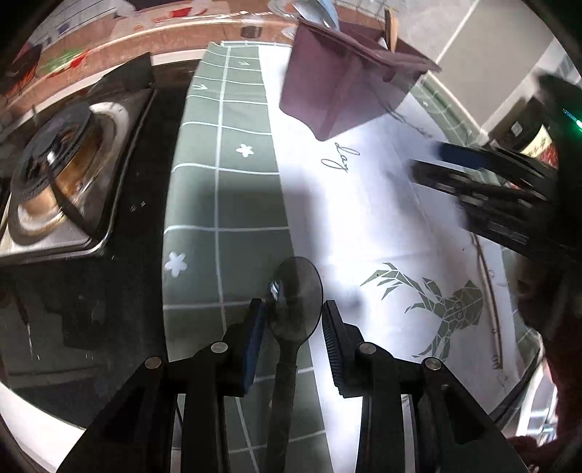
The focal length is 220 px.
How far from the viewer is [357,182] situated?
0.610ft

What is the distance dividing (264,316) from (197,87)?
232 mm

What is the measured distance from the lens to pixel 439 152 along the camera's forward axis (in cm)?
16.0

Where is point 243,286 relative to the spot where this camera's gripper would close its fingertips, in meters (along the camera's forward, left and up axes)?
(0.000, 0.029, 0.010)

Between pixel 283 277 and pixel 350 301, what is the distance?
0.161 ft

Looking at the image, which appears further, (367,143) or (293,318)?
(367,143)

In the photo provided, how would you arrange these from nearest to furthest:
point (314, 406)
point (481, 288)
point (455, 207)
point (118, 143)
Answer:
1. point (314, 406)
2. point (118, 143)
3. point (481, 288)
4. point (455, 207)

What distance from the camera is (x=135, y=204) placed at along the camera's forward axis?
128 millimetres

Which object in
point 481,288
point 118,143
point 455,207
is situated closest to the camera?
point 118,143

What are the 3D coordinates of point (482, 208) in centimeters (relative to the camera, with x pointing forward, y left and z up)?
(8.4, -9.9, 2.0)

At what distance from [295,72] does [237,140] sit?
8.3cm

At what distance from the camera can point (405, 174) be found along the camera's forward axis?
20.9cm

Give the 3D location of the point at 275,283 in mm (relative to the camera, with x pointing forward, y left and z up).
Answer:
(135, 10, -23)

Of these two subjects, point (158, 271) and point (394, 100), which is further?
point (394, 100)

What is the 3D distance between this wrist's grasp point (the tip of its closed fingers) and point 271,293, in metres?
0.014

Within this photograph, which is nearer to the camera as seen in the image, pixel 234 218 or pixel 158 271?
pixel 158 271

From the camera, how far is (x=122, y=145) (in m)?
0.136

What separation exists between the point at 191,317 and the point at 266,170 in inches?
4.67

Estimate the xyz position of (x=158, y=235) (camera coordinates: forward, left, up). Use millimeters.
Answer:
(125, 86, 7)

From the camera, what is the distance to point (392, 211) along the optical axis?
18.3cm

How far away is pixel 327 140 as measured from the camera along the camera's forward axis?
0.199 m

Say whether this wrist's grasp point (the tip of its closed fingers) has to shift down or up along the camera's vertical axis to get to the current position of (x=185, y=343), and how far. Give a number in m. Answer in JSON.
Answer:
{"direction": "down", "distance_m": 0.020}

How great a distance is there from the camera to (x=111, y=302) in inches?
4.06

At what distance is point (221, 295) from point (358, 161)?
0.557 feet

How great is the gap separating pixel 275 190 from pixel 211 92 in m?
0.139

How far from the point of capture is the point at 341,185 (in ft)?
0.590

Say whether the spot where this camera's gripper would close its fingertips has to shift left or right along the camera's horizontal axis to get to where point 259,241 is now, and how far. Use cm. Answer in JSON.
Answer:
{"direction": "left", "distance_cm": 2.1}
